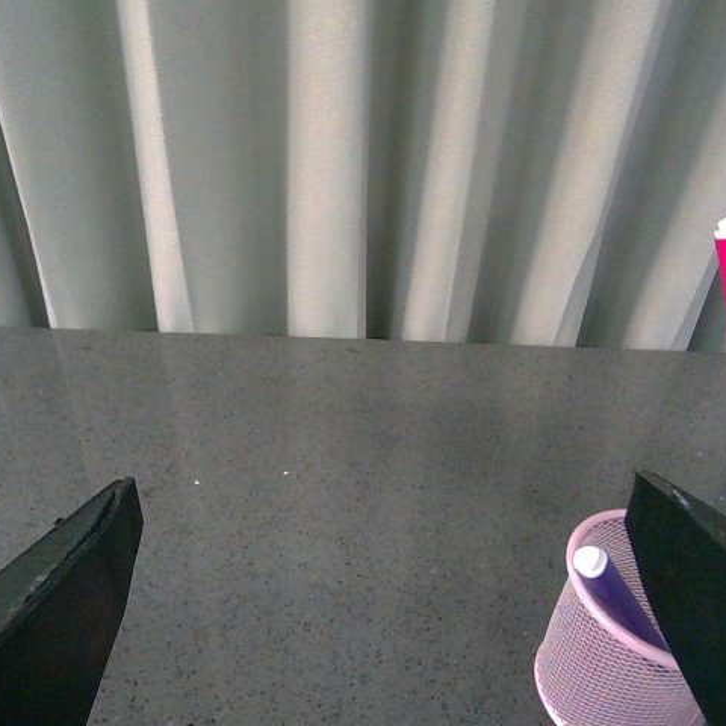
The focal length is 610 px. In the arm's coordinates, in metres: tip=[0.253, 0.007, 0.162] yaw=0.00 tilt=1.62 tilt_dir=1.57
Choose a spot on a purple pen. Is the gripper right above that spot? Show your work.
Purple pen: pixel (604, 583)
Going straight down, the gripper lands: below the image
Gap right in the image ≈ 0.122 m
Gap up in the image ≈ 0.112 m
Image right, in the arm's axes = (cos(yaw), sin(yaw)) = (cos(0.00), sin(0.00)) = (1.000, 0.000)
Image up, in the arm's axes = (-sin(yaw), cos(yaw)) = (0.000, 1.000)
Move = gap right × image right + gap up × image up = 0.122 × (1.000, 0.000) + 0.112 × (0.000, 1.000) = (0.122, 0.112) m
Goal = tip + move = (0.253, 0.007) + (0.122, 0.112) = (0.375, 0.119) m
Length of the move = √(0.122² + 0.112²) = 0.166 m
Lined up (within 0.02 m)? 0.166 ≥ 0.02, so no
